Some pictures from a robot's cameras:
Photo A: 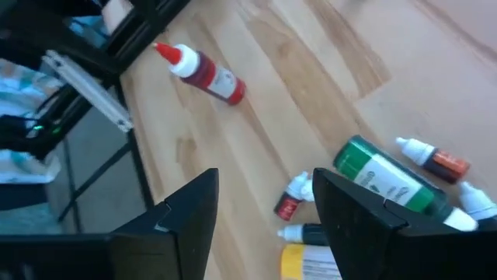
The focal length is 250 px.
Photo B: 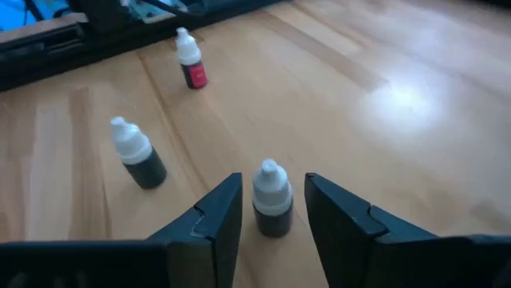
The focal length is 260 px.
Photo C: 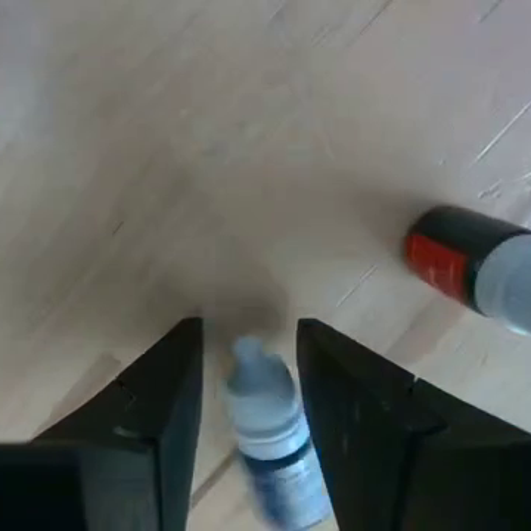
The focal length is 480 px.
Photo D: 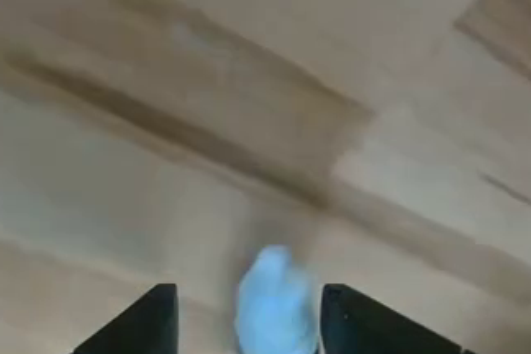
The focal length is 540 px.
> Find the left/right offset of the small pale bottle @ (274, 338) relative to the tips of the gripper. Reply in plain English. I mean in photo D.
Maybe 3 mm right.
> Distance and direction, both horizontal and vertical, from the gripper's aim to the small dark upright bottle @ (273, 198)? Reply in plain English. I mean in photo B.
Shift it 3 mm left and 3 mm down.
